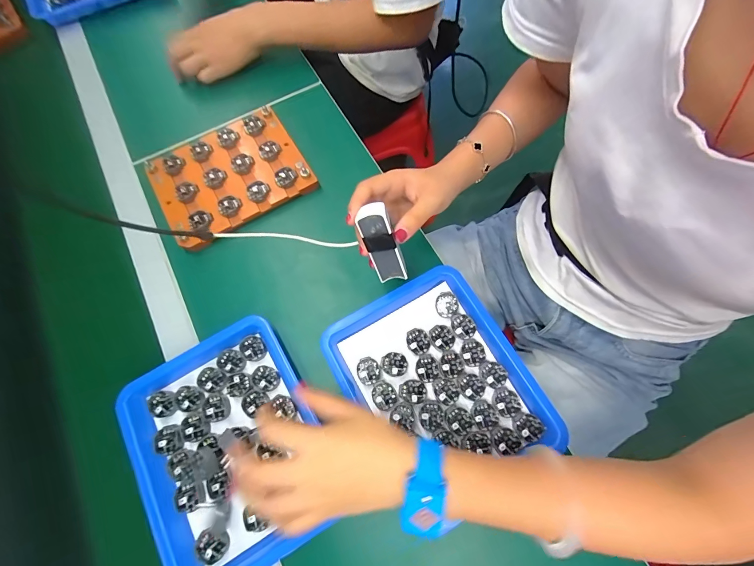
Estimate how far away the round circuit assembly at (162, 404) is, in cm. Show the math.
Endpoints: (147, 404), (176, 404)
Real size ≈ 3.1 cm
Size in pixels = 176 - 147 = 29 px
Focal length ≈ 330 px
Distance = focal length · real size / size in pixels = 330 · 3.1 / 29 = 35.3 cm
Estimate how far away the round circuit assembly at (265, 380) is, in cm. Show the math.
Endpoints: (251, 379), (280, 379)
Real size ≈ 3.2 cm
Size in pixels = 280 - 251 = 29 px
Distance = focal length · real size / size in pixels = 330 · 3.2 / 29 = 36.4 cm
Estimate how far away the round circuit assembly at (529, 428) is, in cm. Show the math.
Endpoints: (520, 414), (540, 438)
Real size ≈ 3.1 cm
Size in pixels = √((540 - 520)² + (438 - 414)²) = 31 px
Distance = focal length · real size / size in pixels = 330 · 3.1 / 31 = 33.0 cm
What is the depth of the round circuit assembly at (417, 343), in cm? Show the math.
Endpoints: (418, 328), (418, 355)
Real size ≈ 2.9 cm
Size in pixels = 355 - 328 = 27 px
Distance = focal length · real size / size in pixels = 330 · 2.9 / 27 = 35.4 cm
